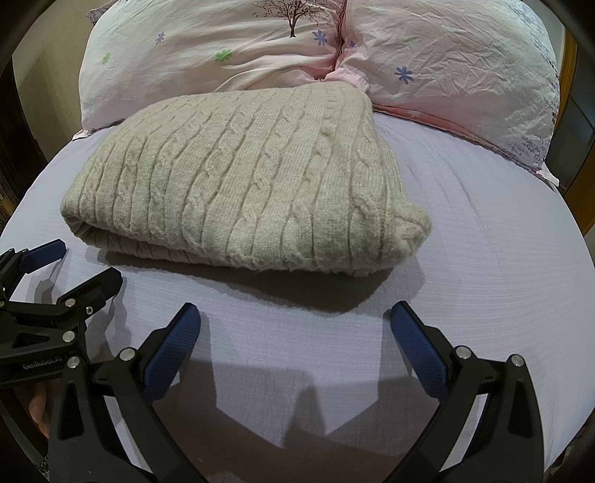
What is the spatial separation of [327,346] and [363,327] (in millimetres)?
22

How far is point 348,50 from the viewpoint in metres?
0.242

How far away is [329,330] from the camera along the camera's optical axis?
0.112m

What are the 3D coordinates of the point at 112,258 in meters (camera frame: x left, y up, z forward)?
(0.144, -0.012, 0.134)

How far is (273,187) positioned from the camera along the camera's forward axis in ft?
0.331

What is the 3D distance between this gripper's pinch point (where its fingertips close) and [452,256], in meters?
0.114

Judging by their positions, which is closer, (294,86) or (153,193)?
(153,193)

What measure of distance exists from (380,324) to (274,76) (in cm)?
30.2

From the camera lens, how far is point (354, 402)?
0.089 m

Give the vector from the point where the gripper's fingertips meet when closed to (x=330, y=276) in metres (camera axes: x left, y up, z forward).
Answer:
(-0.017, 0.018, 0.002)

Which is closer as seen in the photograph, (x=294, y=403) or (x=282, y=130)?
(x=294, y=403)

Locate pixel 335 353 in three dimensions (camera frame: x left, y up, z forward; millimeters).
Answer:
(-19, -55, 105)

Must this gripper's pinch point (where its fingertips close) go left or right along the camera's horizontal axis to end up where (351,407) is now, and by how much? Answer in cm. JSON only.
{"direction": "right", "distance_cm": 2.5}

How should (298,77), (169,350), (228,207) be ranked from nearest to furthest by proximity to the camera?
1. (169,350)
2. (228,207)
3. (298,77)

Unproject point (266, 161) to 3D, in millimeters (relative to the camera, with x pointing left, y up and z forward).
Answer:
(15, 41, 108)

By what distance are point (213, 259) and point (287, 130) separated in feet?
0.269

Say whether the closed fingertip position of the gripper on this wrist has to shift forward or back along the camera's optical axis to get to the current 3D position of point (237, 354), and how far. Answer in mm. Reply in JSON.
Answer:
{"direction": "back", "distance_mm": 25}

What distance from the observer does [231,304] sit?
0.394 feet

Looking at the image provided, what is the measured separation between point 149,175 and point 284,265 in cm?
8.6

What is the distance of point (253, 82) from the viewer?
244 mm

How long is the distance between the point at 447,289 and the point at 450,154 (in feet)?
0.647

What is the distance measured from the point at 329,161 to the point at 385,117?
9.77 inches

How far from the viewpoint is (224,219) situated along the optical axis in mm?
96

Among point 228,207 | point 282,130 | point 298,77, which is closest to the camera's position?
point 228,207

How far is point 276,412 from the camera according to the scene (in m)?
0.087

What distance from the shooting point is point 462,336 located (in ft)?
0.343

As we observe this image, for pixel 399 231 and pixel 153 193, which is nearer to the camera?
pixel 399 231
